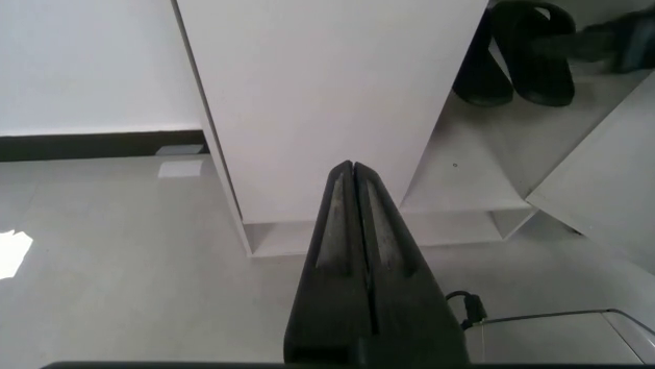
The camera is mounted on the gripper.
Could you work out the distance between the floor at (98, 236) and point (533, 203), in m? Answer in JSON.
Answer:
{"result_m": 0.722}
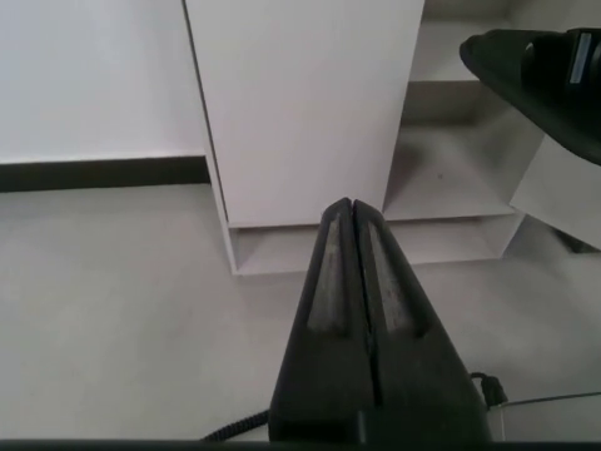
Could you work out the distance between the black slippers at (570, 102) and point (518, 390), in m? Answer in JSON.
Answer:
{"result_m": 0.433}
